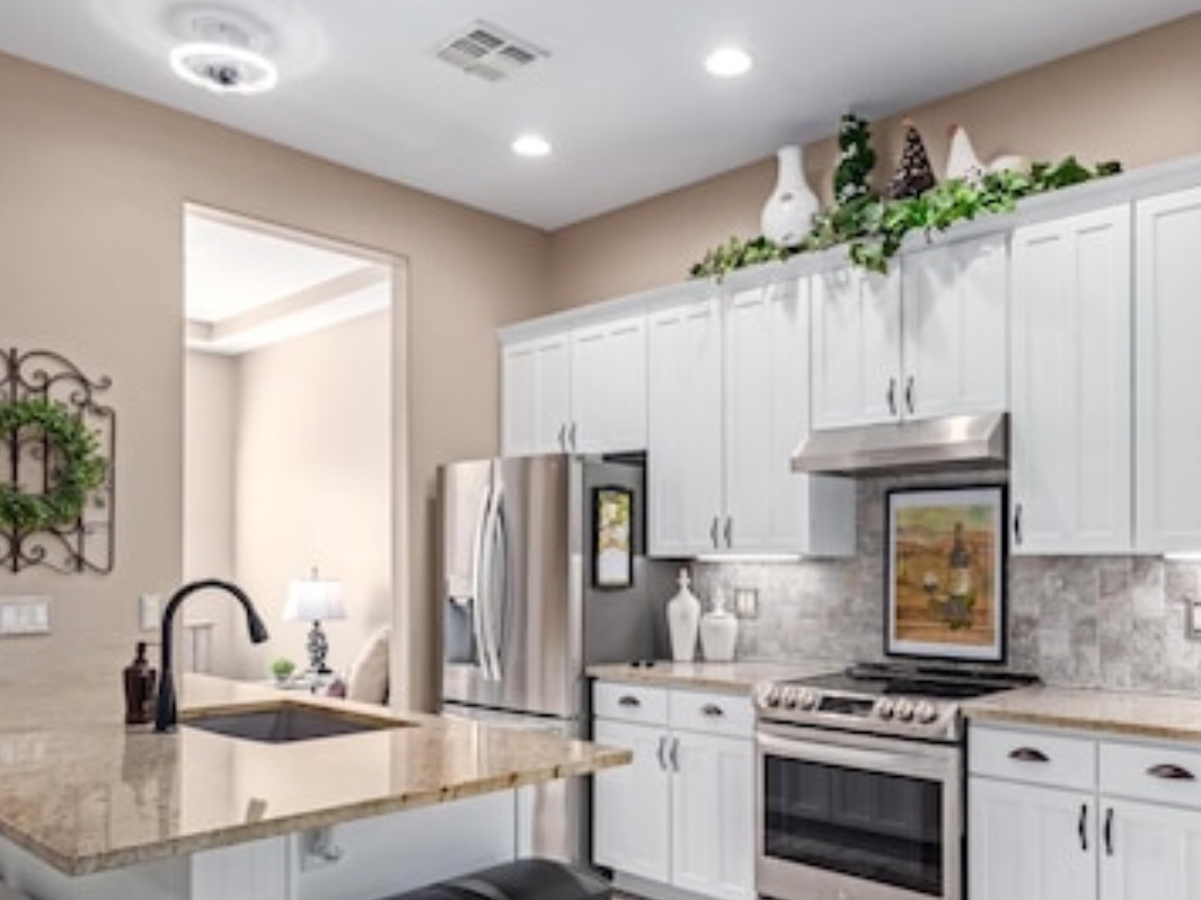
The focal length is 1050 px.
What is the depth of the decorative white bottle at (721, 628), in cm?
452.0
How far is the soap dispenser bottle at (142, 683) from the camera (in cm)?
264.1
